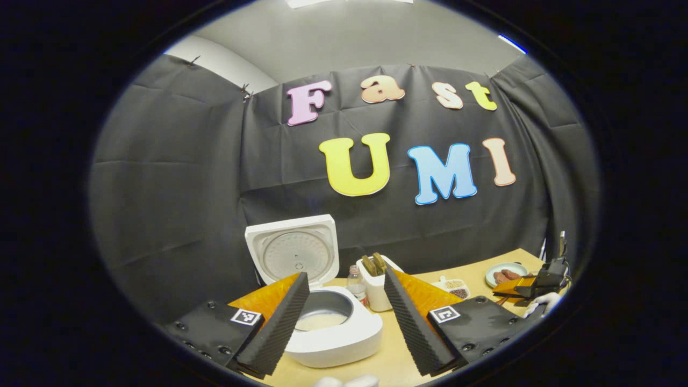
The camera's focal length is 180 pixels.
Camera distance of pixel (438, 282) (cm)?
Maybe 60.4 centimeters.
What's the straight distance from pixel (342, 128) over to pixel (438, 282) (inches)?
40.1 inches or so.
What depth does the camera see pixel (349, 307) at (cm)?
I'd estimate 42.4 centimeters.
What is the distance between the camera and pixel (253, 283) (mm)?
Approximately 816 millimeters.
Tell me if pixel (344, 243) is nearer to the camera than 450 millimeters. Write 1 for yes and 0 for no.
0
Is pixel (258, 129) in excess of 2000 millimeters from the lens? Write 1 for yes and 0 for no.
0
